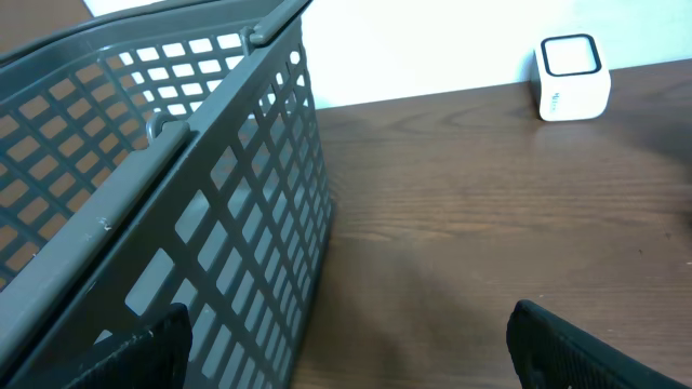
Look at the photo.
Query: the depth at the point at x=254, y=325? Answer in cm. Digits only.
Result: 23.0
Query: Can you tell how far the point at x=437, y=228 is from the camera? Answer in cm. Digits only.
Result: 42.8
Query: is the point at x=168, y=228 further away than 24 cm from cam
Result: No
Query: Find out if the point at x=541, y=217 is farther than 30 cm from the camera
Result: Yes
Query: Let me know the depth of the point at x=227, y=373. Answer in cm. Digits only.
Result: 19.9
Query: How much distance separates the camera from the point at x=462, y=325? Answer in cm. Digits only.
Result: 33.7
